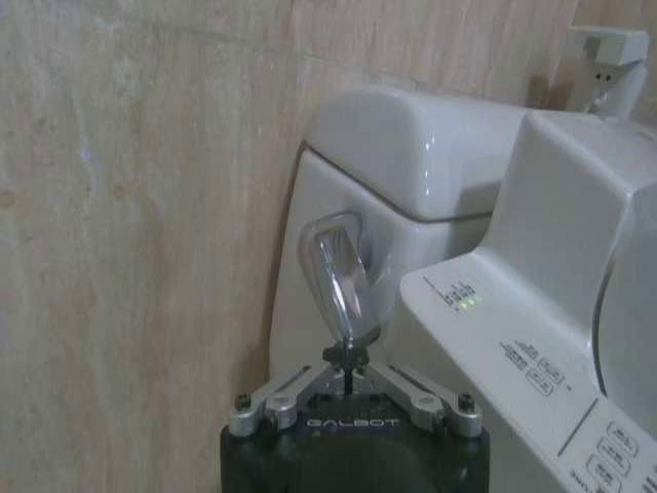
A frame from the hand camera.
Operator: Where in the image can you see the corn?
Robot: Not in frame
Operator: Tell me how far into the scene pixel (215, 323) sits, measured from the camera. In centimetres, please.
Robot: 35.0 cm
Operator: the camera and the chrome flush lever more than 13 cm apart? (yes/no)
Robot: Yes
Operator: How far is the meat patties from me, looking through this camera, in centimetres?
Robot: Not in frame
